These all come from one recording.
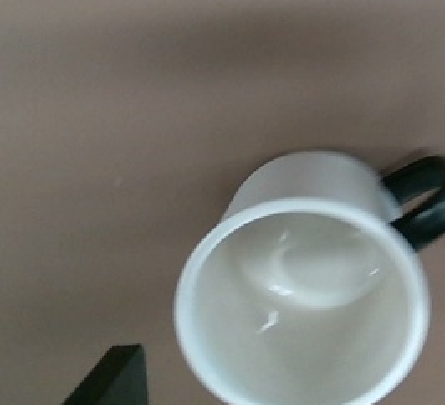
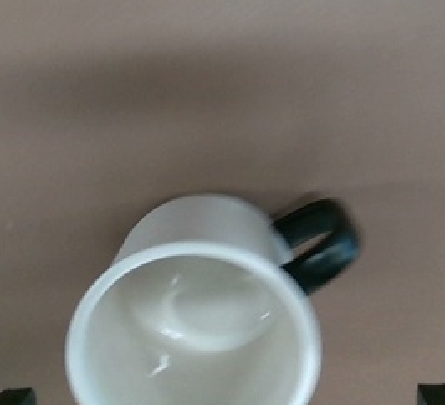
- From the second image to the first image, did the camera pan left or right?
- left
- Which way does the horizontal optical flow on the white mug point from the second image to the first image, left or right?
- right
